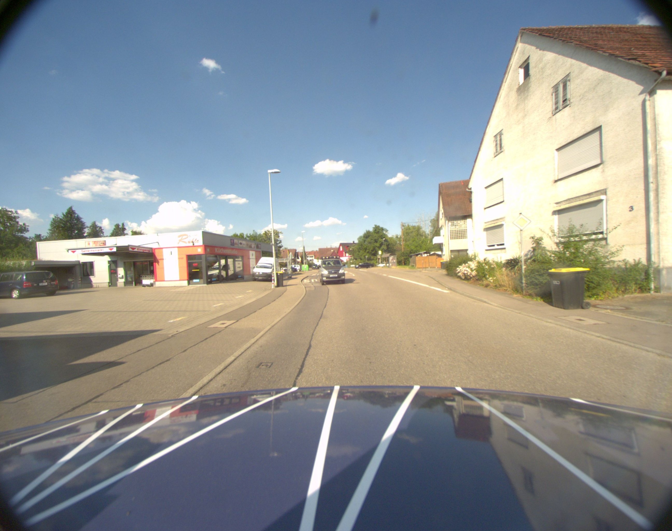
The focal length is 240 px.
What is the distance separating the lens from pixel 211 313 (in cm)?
866

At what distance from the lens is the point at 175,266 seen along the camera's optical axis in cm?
1887

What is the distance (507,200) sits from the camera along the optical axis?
13.6m

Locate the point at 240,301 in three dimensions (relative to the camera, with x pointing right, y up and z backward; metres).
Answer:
(-4.56, -1.56, -11.15)

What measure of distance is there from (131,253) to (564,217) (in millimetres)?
27312

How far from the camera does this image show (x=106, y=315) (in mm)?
8660

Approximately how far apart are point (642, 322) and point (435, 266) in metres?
31.1

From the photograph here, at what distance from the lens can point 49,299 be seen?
14348mm

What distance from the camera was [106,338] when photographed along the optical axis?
19.3 feet

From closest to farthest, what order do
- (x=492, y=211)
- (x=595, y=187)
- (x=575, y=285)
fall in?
(x=575, y=285)
(x=595, y=187)
(x=492, y=211)

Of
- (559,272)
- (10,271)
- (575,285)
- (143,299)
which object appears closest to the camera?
(575,285)

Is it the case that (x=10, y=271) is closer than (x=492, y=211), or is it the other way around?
(x=492, y=211)

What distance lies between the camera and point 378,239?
70648 mm

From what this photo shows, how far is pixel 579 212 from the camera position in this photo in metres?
9.52

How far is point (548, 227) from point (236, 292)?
1685cm

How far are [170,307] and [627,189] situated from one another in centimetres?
1744

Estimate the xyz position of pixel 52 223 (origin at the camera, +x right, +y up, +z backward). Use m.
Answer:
(-41.99, 6.62, -34.78)

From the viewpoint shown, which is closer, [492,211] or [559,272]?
[559,272]

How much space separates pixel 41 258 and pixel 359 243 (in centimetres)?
5954

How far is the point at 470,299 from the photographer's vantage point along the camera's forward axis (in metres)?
9.53

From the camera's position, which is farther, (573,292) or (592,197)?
(592,197)

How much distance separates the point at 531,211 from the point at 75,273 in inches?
1396

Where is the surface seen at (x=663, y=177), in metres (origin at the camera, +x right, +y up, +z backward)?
(9.83, 2.73, -7.12)
